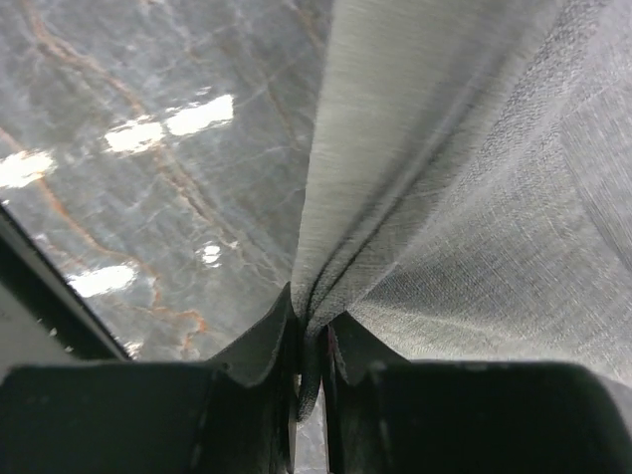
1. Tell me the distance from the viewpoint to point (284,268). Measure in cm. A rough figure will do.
15 cm
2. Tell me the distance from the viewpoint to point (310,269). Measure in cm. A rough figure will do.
13 cm
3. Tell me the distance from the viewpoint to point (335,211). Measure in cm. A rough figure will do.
13 cm
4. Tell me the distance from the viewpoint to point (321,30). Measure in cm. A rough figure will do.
11 cm
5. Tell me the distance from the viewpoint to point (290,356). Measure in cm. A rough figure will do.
10 cm
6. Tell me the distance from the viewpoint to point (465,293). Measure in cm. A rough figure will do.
15 cm
